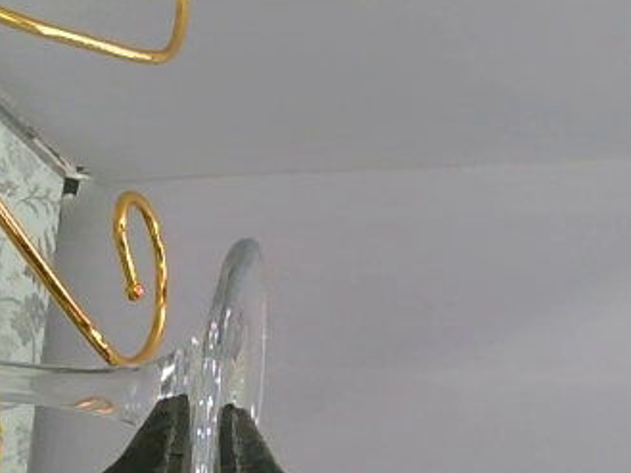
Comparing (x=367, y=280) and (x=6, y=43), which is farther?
(x=367, y=280)

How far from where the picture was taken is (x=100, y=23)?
0.650 metres

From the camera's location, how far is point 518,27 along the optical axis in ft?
2.171

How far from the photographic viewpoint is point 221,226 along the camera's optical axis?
88.4cm

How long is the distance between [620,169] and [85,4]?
1.814 ft

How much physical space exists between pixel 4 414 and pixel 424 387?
0.423 metres

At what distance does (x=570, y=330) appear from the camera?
75.6 cm

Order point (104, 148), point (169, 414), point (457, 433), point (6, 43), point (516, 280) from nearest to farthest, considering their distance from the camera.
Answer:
point (169, 414), point (6, 43), point (457, 433), point (516, 280), point (104, 148)

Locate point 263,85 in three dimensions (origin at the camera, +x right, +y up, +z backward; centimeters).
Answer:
(-5.1, 14.2, -73.7)

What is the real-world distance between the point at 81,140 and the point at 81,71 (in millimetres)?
140

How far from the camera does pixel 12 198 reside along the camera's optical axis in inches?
29.54

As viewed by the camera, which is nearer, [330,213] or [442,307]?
[442,307]

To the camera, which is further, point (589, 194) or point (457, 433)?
point (589, 194)

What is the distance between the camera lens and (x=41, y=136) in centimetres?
83.1

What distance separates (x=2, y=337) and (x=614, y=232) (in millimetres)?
614

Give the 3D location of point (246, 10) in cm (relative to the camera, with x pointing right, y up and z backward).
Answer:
(-5.8, 18.3, -63.9)

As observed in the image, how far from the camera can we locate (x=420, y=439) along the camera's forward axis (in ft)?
2.411

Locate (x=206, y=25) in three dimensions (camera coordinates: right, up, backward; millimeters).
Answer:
(-94, 178, -657)

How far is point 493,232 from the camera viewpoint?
0.821 meters

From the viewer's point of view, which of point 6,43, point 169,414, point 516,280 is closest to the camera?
point 169,414

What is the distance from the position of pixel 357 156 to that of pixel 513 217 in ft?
0.579

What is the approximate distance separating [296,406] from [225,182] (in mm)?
290

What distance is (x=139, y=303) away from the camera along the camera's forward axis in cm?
85.4
